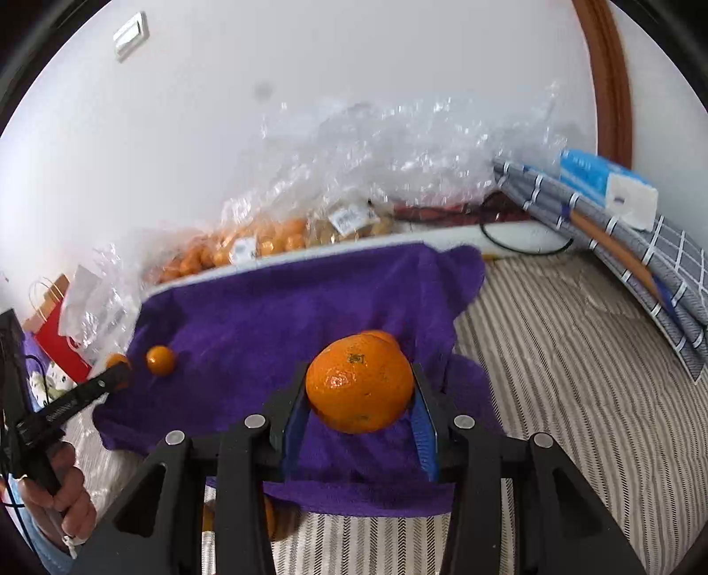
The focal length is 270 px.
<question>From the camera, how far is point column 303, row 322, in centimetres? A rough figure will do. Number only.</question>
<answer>24</answer>
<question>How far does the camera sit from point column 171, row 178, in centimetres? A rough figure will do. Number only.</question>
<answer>37</answer>
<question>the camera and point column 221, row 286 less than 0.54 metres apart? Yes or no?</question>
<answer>yes</answer>
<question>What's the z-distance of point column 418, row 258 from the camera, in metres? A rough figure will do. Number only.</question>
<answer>0.23</answer>
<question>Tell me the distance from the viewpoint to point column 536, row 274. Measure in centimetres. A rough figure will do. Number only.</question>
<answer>23</answer>
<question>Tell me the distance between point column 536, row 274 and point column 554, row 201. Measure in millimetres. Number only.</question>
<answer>75</answer>
